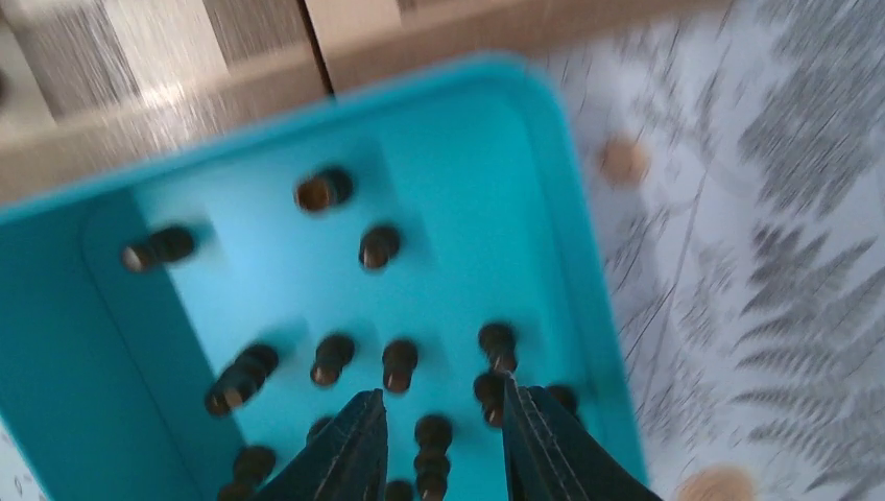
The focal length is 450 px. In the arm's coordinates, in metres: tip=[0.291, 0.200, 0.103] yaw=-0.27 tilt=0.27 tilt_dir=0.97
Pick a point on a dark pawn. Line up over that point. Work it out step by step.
Dark pawn: at (336, 349)
Going straight down, the gripper lands at: (436, 293)
Gap right in the picture ≈ -0.041 m
Gap up in the picture ≈ -0.020 m
Picture right, in the arm's axes = (cos(yaw), sin(yaw)) = (cos(-0.27), sin(-0.27)) = (0.964, -0.267)
Picture up, in the arm's axes = (-sin(yaw), cos(yaw)) = (0.267, 0.964)
Move = gap right × picture right + gap up × picture up = -0.041 × (0.964, -0.267) + (-0.020) × (0.267, 0.964) = (-0.045, -0.008) m
New position = tip + move = (0.291, 0.200) + (-0.045, -0.008) = (0.246, 0.192) m
Distance to move = √((-0.045)² + (-0.008)²) = 0.046 m
Lined up before moving (within 0.02 m)? 0.046 ≥ 0.02, so no
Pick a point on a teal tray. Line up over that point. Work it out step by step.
Teal tray: at (450, 141)
Going straight down, the gripper lands at: (436, 293)
Gap right in the picture ≈ 0.006 m
Gap up in the picture ≈ 0.061 m
Picture right, in the arm's axes = (cos(yaw), sin(yaw)) = (cos(-0.27), sin(-0.27)) = (0.964, -0.267)
Picture up, in the arm's axes = (-sin(yaw), cos(yaw)) = (0.267, 0.964)
Move = gap right × picture right + gap up × picture up = 0.006 × (0.964, -0.267) + 0.061 × (0.267, 0.964) = (0.022, 0.057) m
New position = tip + move = (0.291, 0.200) + (0.022, 0.057) = (0.313, 0.257) m
Distance to move = √(0.022² + 0.057²) = 0.061 m
Lined up before moving (within 0.02 m)? 0.061 ≥ 0.02, so no
